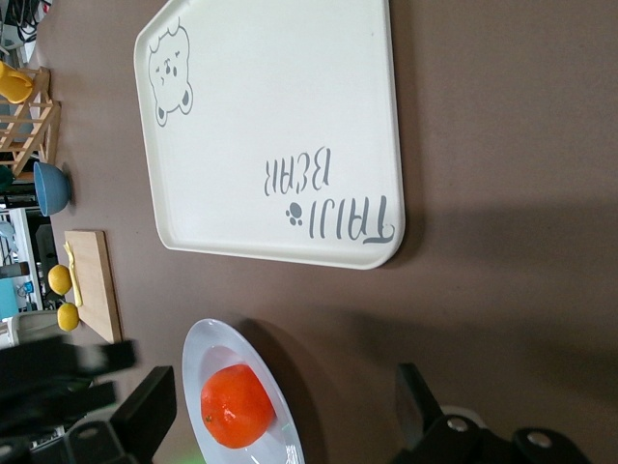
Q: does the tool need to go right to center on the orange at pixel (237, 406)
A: No.
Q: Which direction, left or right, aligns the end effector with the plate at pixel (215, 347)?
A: left
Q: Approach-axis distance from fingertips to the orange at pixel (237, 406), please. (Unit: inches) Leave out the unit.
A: 6.7
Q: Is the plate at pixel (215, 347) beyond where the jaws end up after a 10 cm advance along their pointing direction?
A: Yes.
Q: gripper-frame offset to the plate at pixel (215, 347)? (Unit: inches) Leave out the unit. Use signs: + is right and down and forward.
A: -3.5, 3.5, 9.0
